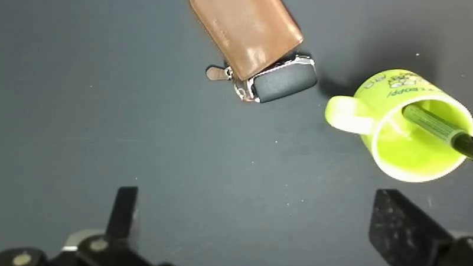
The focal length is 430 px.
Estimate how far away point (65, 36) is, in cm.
49.1
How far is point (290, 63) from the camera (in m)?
0.464
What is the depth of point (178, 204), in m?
0.572
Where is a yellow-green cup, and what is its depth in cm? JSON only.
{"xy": [414, 158], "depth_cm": 45.1}
